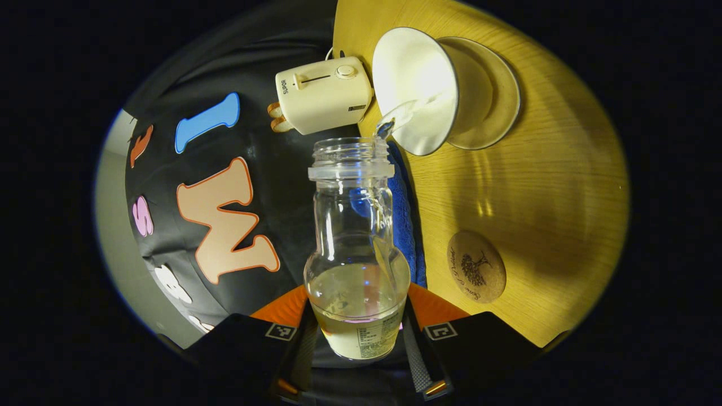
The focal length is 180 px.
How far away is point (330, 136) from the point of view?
483mm

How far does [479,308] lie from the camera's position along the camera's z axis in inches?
5.33

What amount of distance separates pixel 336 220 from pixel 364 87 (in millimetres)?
278

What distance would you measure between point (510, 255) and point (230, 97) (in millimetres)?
717

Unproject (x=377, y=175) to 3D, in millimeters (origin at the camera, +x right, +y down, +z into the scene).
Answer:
(7, -16, 78)

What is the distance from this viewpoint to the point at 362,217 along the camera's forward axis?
7.9 cm

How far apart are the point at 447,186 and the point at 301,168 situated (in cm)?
41.8

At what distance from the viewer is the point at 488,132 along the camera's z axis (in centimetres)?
8.2

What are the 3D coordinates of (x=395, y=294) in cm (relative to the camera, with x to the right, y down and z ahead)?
(1.7, 5.2, 8.3)

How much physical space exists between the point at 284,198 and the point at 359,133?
1.002ft

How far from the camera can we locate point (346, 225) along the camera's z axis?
0.261 ft

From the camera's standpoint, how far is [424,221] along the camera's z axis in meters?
0.237

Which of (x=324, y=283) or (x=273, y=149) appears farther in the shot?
(x=273, y=149)

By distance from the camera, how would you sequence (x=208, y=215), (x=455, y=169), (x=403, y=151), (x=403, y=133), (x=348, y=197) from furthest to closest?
(x=208, y=215) > (x=403, y=151) > (x=455, y=169) > (x=403, y=133) > (x=348, y=197)

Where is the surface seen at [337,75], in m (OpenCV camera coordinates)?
(-0.040, -0.241, 0.219)

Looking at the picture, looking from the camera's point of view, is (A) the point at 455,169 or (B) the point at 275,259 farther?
(B) the point at 275,259

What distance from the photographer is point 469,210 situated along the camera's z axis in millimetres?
134

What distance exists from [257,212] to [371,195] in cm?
49.2

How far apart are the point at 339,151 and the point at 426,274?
0.284 metres

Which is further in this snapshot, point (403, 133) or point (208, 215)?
point (208, 215)

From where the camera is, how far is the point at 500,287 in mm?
101

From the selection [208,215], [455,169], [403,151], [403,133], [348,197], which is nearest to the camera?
[348,197]

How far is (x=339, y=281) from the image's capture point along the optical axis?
0.079 m
